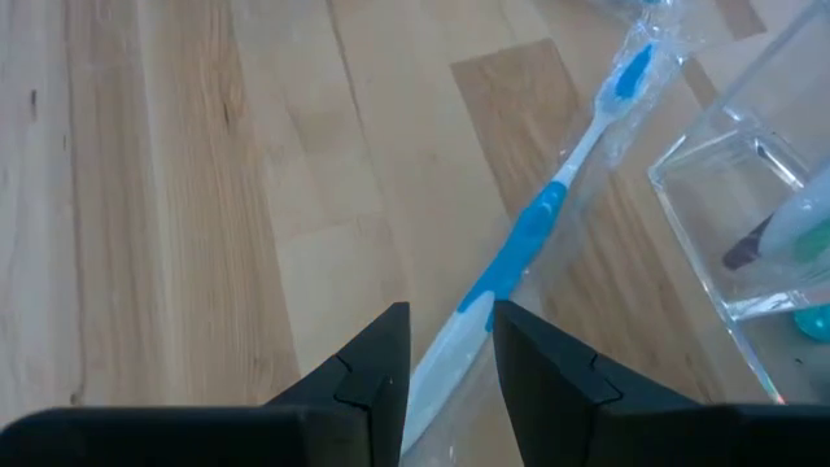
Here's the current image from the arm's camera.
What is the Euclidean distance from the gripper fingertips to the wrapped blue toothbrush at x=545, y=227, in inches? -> 2.3 in
